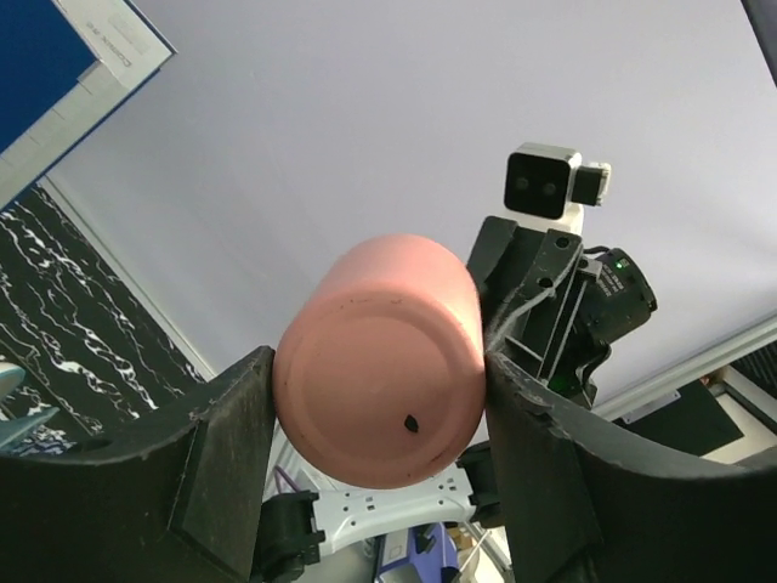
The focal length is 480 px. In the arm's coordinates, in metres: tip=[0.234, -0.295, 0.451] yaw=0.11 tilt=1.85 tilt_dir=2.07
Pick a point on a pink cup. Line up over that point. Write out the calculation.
Pink cup: at (379, 371)
Going straight down, the gripper lands at: (384, 357)
Gap right in the picture ≈ -0.006 m
Gap up in the picture ≈ -0.019 m
Picture right, in the arm's axes = (cos(yaw), sin(yaw)) = (cos(0.11), sin(0.11)) = (0.994, 0.110)
Picture up, in the arm's axes = (-sin(yaw), cos(yaw)) = (-0.110, 0.994)
Move = gap right · picture right + gap up · picture up = -0.006 · (0.994, 0.110) + (-0.019) · (-0.110, 0.994) = (-0.004, -0.020) m
Target = tip + move = (0.234, -0.295) + (-0.004, -0.020) = (0.230, -0.315) m
Length of the move = √((-0.004)² + (-0.020)²) = 0.02040 m
Lined up already (within 0.02 m)? 0.02040 ≥ 0.02, so no
